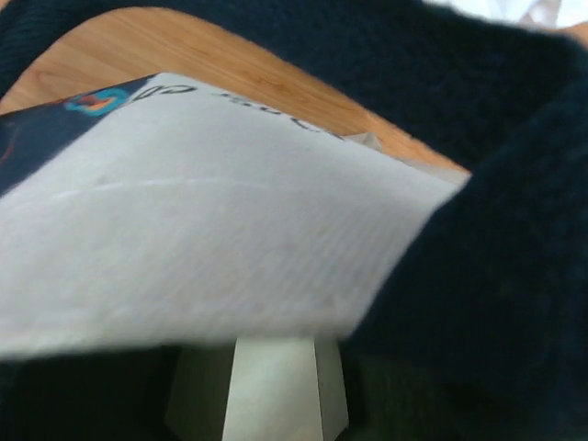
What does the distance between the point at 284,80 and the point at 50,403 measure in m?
0.273

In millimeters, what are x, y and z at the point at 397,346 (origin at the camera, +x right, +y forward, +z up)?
(12, 41, -15)

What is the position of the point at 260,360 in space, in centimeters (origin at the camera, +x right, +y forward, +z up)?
(-2.4, 27.7, -11.1)

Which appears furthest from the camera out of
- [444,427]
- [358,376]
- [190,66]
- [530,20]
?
[190,66]

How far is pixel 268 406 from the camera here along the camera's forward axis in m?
0.278

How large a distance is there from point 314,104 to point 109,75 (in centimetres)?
15.0

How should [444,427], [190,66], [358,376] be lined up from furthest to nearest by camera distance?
[190,66] → [358,376] → [444,427]

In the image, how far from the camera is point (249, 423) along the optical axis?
0.900 feet

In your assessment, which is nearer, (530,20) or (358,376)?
(358,376)

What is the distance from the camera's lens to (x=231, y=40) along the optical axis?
0.267 metres

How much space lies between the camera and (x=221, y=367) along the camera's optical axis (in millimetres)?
102

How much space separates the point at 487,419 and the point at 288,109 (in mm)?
270

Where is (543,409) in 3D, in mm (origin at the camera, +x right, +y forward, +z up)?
(21, 30, -16)

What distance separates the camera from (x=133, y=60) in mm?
251

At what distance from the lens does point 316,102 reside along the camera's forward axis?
11.18 inches

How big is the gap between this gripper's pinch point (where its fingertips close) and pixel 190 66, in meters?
0.185

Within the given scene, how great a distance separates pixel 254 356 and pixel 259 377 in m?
0.017

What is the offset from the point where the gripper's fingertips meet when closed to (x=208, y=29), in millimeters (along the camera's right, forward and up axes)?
(-55, 113, 159)

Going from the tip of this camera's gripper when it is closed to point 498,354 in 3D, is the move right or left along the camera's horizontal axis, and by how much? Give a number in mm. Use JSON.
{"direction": "right", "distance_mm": 26}

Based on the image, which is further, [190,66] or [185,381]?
[190,66]

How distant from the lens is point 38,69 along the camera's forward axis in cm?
23.8

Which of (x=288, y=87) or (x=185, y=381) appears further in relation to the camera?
(x=288, y=87)

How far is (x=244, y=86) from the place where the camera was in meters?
0.270

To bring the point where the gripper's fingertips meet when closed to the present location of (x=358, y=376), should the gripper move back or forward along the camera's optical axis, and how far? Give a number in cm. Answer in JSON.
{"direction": "back", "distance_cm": 9.8}

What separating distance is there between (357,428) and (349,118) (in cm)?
26.0

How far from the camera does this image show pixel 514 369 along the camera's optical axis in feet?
0.104
